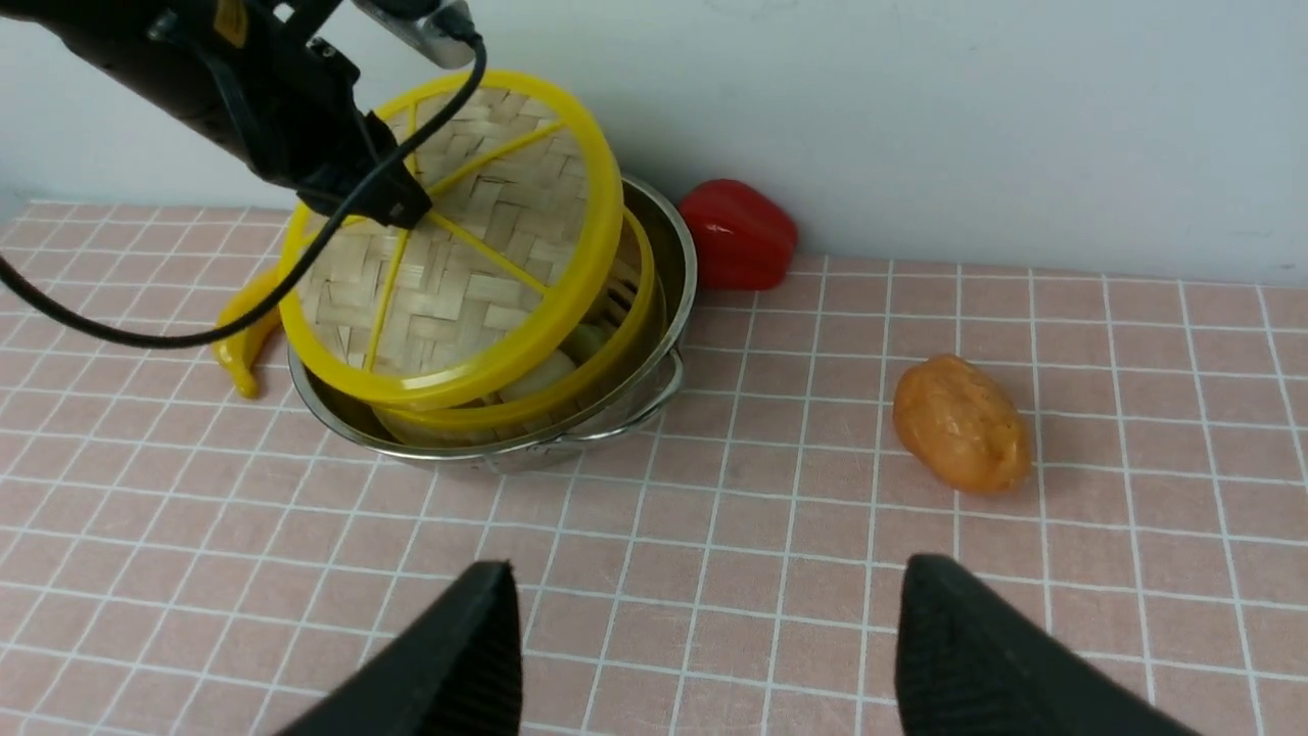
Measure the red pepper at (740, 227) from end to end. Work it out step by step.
Real span ≈ 8.2 cm
Opposite edges: (727, 180), (757, 290)
Span in the image = √((757 - 727)² + (290 - 180)²) = 114 px
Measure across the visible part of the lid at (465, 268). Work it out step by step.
Real span ≈ 21.0 cm
Opposite edges: (347, 392), (598, 129)
Span in the image = √((598 - 347)² + (392 - 129)²) = 364 px
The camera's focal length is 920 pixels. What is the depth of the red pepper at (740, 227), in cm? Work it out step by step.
Distance = focal length × real span / span in the image = 920 × 8.2 / 114 = 66.2 cm
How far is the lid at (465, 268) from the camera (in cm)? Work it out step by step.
Distance = focal length × real span / span in the image = 920 × 21.0 / 364 = 53.1 cm
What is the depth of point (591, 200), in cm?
52.9
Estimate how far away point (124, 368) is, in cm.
75.4
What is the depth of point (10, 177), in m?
0.909
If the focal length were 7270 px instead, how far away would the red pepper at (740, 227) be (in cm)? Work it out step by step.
Distance = focal length × real span / span in the image = 7270 × 8.2 / 114 = 522.9 cm
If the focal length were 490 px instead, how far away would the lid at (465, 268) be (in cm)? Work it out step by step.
Distance = focal length × real span / span in the image = 490 × 21.0 / 364 = 28.3 cm
